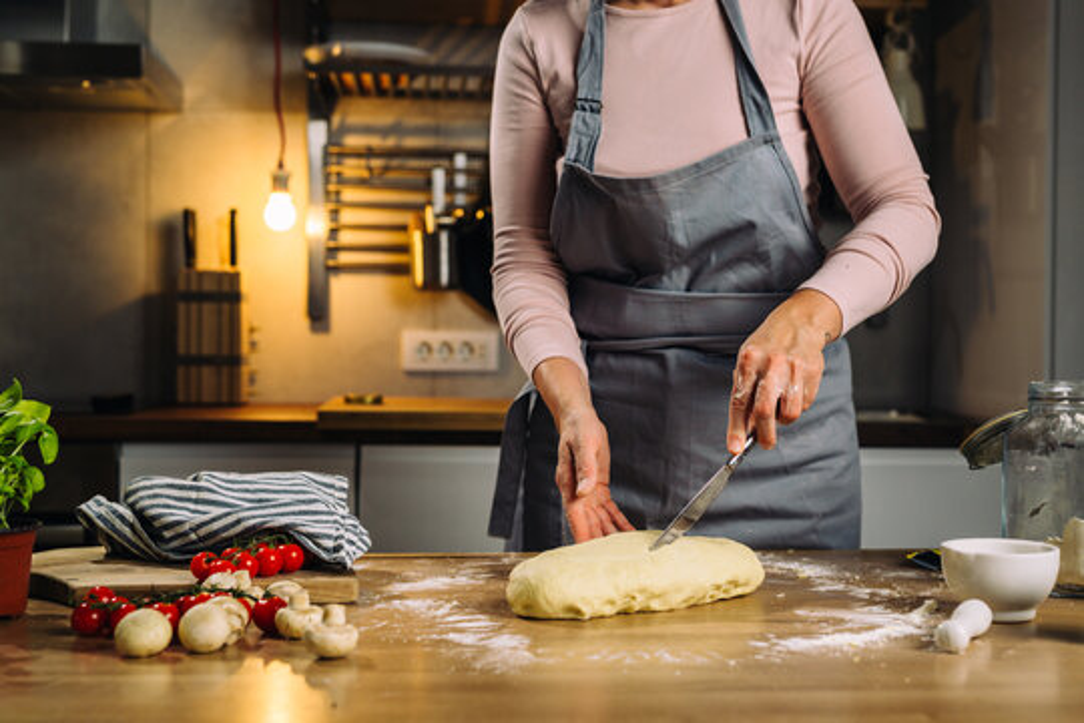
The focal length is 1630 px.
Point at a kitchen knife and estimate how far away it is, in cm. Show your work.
Position in the image: (703, 499)
Edge pixels: (653, 551), (755, 434)
Span in pixels = √((755 - 653)² + (551 - 434)²) = 155 px
True span ≈ 15.8 cm
Depth = focal length · true span / span in pixels = 1630 · 15.8 / 155 = 166.2 cm
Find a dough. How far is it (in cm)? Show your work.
Position in the image: (631, 577)
Edge pixels: (508, 587), (759, 565)
Span in pixels = √((759 - 508)² + (587 - 565)²) = 252 px
True span ≈ 23.9 cm
Depth = focal length · true span / span in pixels = 1630 · 23.9 / 252 = 154.6 cm
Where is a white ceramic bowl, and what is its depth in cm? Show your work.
Position in the image: (1000, 573)
Edge pixels: (942, 563), (1052, 583)
Span in pixels = √((1052 - 942)² + (583 - 563)²) = 112 px
True span ≈ 10.3 cm
Depth = focal length · true span / span in pixels = 1630 · 10.3 / 112 = 149.9 cm
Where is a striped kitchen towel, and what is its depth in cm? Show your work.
Position in the image: (227, 515)
Edge pixels: (77, 515), (352, 515)
Span in pixels = 352 - 77 = 275 px
True span ≈ 28.3 cm
Depth = focal length · true span / span in pixels = 1630 · 28.3 / 275 = 167.7 cm
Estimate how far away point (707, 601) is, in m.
1.578
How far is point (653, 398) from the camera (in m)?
1.971
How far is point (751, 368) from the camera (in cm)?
165.0
